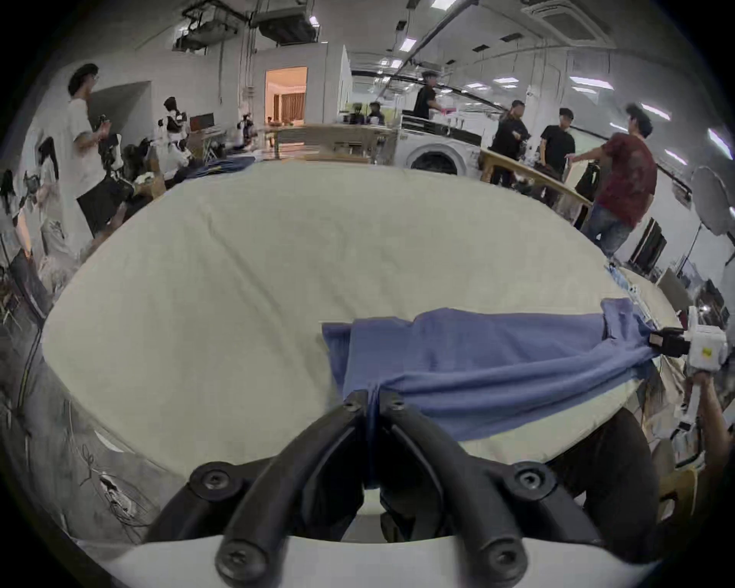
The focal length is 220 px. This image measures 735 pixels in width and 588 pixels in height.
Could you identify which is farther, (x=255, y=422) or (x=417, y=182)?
(x=417, y=182)

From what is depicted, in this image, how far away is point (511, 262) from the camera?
0.364 meters

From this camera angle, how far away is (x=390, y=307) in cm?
24.8

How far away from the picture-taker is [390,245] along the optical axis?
344 millimetres

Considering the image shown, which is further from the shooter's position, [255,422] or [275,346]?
[275,346]

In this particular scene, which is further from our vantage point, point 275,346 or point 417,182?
point 417,182

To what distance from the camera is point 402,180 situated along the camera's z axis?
0.690m

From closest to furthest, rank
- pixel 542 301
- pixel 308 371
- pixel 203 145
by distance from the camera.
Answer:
pixel 308 371 < pixel 542 301 < pixel 203 145

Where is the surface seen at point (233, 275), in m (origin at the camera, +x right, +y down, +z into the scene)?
(-0.180, -0.025, 0.256)

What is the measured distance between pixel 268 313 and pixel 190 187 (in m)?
0.771

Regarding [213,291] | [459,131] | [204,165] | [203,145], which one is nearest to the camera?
[213,291]

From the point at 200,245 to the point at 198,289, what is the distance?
11.9 centimetres

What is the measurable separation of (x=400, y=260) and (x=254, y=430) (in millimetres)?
279

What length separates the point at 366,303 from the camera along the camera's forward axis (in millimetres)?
248

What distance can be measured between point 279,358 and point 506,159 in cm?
176.2

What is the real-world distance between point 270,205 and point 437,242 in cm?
35.9

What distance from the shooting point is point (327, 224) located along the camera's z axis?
378mm

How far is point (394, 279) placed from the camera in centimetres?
28.4

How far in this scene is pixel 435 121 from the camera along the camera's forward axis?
104.9 centimetres

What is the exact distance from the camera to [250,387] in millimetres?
164

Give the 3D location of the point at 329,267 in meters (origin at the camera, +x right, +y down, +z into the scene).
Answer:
(-0.052, -0.036, 0.288)

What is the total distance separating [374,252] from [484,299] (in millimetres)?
175

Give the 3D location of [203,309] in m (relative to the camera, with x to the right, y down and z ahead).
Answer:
(-0.196, 0.017, 0.212)
